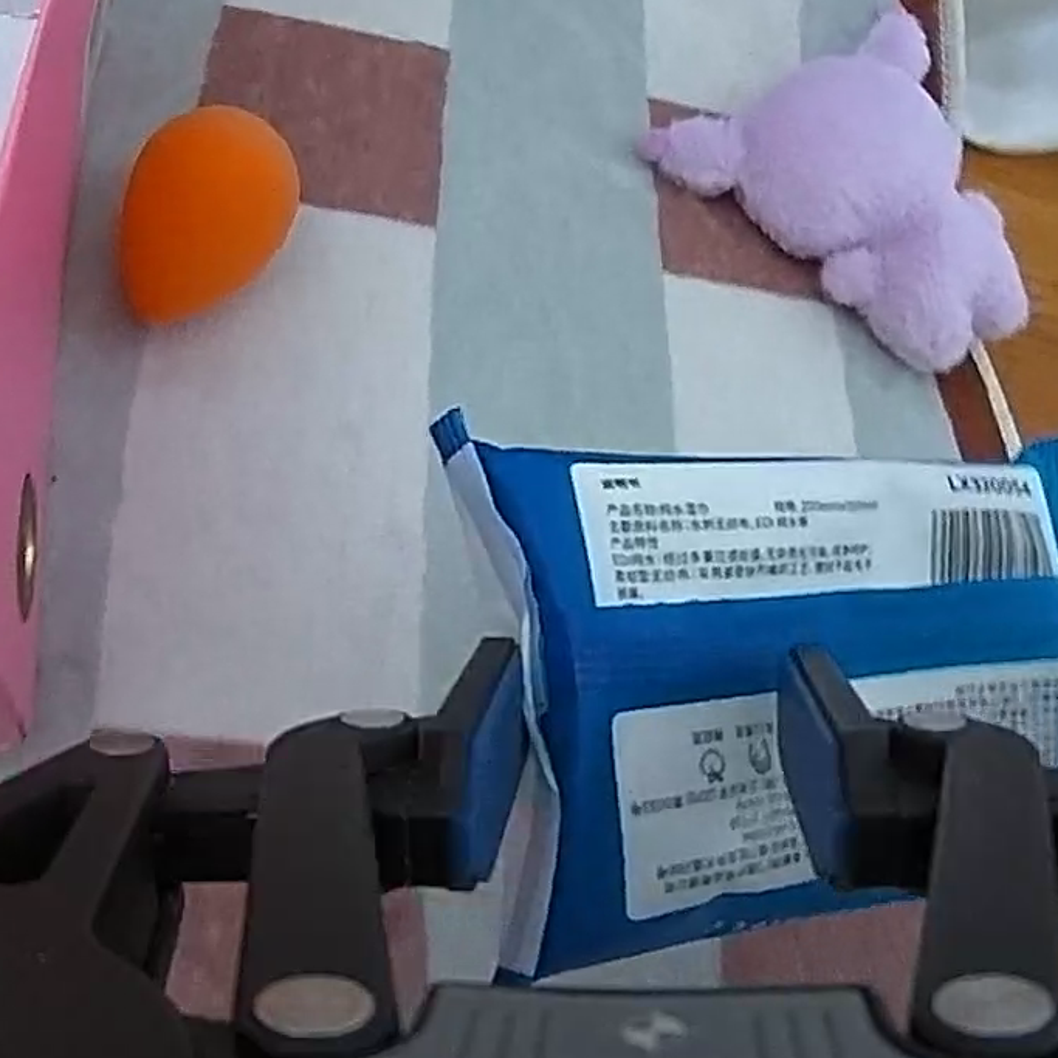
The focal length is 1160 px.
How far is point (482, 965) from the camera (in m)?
0.209
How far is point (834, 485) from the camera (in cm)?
17.5
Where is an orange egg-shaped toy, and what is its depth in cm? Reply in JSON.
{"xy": [209, 203], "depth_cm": 23.5}
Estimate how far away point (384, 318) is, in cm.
27.7
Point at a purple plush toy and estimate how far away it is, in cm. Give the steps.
Pixel: (846, 161)
Opposite edges: (778, 85), (920, 367)
Size in pixels = √((920 - 778)² + (367 - 85)²) = 316 px
Actual size ≈ 9.2 cm
Depth = focal length · actual size / size in pixels = 1160 · 9.2 / 316 = 33.8 cm
